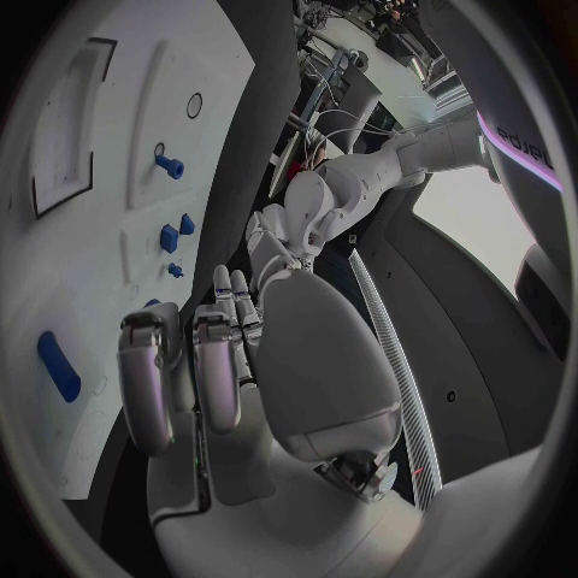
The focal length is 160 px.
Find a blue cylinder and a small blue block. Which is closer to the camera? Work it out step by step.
Blue cylinder: at (175, 169), depth ≈ 10.1 cm
Small blue block: at (169, 235), depth ≈ 15.2 cm
Depths: 10.1 < 15.2
Answer: blue cylinder
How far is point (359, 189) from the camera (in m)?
0.236
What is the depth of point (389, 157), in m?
0.276
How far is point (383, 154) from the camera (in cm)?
27.8
